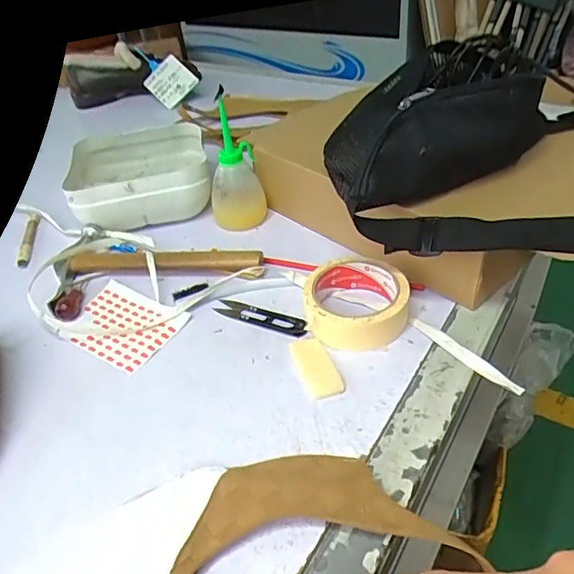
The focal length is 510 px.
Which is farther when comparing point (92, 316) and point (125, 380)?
point (92, 316)

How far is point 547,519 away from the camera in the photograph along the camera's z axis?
1.161m

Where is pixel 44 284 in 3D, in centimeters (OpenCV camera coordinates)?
(-27.0, -0.3, 56.8)

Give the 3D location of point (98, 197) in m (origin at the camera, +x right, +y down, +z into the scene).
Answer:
(-0.225, -0.107, 0.608)

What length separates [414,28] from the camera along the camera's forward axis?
7.590 feet

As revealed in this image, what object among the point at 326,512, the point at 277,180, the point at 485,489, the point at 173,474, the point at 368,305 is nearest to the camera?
the point at 326,512

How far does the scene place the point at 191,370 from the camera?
456 mm

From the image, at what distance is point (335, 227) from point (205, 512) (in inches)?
13.28

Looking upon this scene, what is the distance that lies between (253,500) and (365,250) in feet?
0.966

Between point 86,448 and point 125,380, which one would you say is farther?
point 125,380

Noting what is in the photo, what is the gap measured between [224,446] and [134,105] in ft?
2.684

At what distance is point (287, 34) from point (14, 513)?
238.7 cm

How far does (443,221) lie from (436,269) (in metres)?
0.059

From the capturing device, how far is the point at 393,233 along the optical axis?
1.564ft

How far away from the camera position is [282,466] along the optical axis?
0.373 m

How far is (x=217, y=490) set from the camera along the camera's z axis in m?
0.354

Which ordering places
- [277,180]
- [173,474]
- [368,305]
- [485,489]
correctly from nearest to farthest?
1. [173,474]
2. [368,305]
3. [277,180]
4. [485,489]

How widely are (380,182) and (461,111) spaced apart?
91 mm

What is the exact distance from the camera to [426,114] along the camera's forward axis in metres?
0.457

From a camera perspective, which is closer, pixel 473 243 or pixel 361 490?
pixel 361 490

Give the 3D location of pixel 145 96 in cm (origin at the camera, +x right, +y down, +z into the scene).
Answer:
(-27.7, -37.3, 99.5)

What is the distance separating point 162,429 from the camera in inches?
16.24

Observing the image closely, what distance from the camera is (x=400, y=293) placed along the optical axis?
0.463 m
